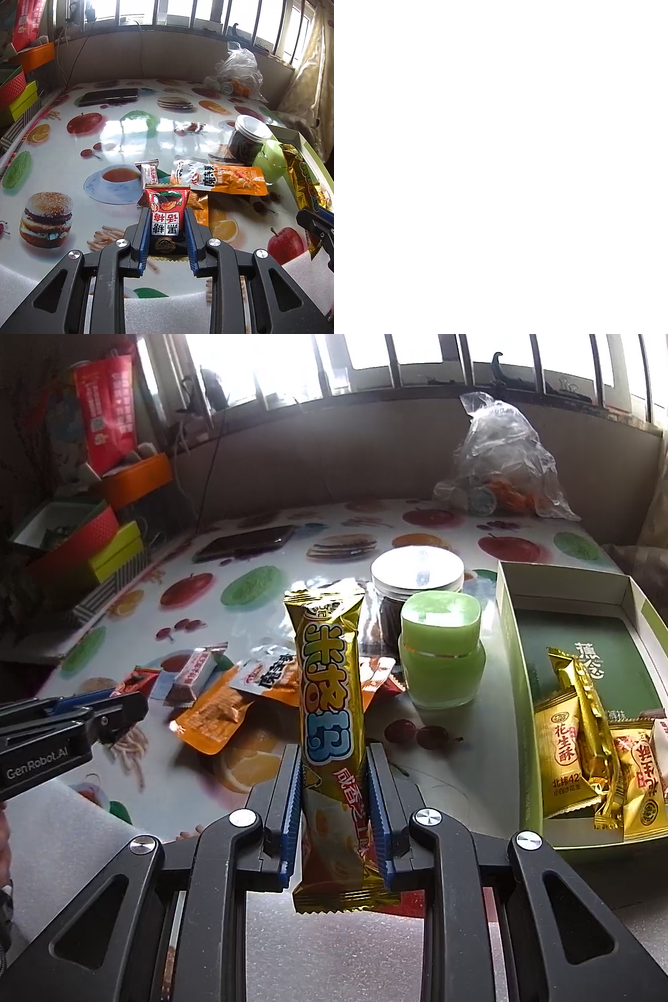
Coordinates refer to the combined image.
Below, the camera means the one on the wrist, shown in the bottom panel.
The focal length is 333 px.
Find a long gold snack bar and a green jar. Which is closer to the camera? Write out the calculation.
Long gold snack bar: at (331, 711), depth ≈ 11.3 cm
Green jar: at (440, 651), depth ≈ 17.8 cm
Comparison: 11.3 < 17.8
Closer to the camera: long gold snack bar
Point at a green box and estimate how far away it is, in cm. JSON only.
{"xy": [515, 679], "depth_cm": 19.7}
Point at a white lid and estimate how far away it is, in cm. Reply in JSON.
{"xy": [417, 568], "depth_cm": 23.1}
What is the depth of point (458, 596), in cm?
19.3
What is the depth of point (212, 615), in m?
0.361
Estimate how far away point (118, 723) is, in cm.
16.3
